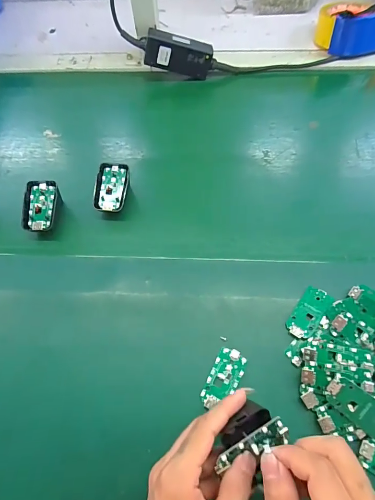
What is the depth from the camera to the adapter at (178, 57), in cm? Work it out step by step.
Edges: (145, 45), (211, 65)
Actual size across the line of sight: about 12.0 cm
Apparent size = sqrt((211 - 145)^2 + (65 - 45)^2) = 69 px
Focal length: about 320 px
Distance from the camera = focal length * actual size / apparent size = 320 * 12.0 / 69 = 55.7 cm
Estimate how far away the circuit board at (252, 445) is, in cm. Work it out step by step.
Edges: (214, 469), (287, 428)
Actual size across the line of sight: about 6.5 cm
Apparent size = sqrt((287 - 214)^2 + (469 - 428)^2) = 84 px
Distance from the camera = focal length * actual size / apparent size = 320 * 6.5 / 84 = 24.8 cm
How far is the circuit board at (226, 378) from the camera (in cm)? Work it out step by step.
Edges: (234, 349), (207, 409)
Actual size across the line of sight: about 7.0 cm
Apparent size = sqrt((234 - 207)^2 + (409 - 349)^2) = 66 px
Distance from the camera = focal length * actual size / apparent size = 320 * 7.0 / 66 = 33.9 cm
